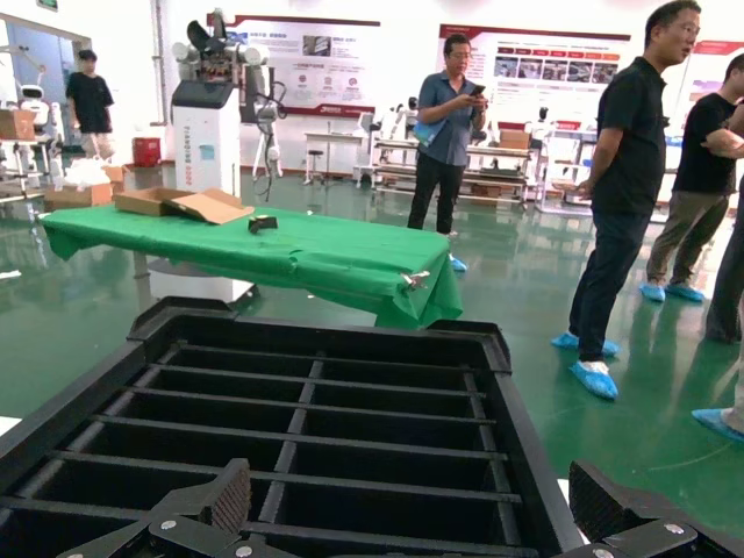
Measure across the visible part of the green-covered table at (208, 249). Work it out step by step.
True span ≈ 133.5 cm
Edges: (43, 225), (456, 286)
Span in pixels = √((456 - 43)² + (286 - 225)²) = 417 px
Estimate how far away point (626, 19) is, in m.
5.703
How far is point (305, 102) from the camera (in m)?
6.518
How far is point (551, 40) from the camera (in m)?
5.858
